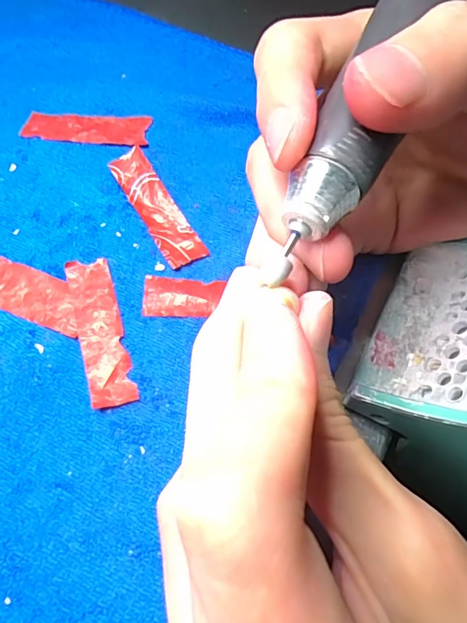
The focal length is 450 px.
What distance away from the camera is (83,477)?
0.471 feet

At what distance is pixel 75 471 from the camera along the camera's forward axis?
14.4 centimetres

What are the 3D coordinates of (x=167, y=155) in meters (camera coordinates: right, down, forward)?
(-0.030, -0.071, 0.204)

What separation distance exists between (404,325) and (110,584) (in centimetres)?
12.5

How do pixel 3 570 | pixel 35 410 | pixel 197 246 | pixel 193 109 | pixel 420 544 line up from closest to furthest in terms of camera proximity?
pixel 420 544, pixel 3 570, pixel 35 410, pixel 197 246, pixel 193 109

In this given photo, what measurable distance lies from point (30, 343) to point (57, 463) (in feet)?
0.145

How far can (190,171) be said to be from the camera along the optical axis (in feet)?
0.657

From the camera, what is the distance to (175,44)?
0.241m

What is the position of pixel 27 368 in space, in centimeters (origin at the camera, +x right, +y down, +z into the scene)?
(-7.2, 2.0, 15.9)

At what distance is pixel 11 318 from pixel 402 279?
0.481 feet

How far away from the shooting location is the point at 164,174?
0.654 feet

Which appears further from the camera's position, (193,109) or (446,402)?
(193,109)

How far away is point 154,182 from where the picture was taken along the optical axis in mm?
189

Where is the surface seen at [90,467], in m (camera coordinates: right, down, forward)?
(-0.046, 0.050, 0.145)

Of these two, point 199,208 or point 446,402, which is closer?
point 446,402

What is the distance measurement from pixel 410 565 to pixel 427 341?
0.085 metres

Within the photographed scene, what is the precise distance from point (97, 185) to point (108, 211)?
15 millimetres

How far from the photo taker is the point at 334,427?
0.101m

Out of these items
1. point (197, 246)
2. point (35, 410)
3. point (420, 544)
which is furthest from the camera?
point (197, 246)

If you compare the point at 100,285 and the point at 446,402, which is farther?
the point at 100,285

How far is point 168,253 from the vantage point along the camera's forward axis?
179mm

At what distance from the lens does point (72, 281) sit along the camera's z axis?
0.172 meters

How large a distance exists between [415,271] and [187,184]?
10.1cm
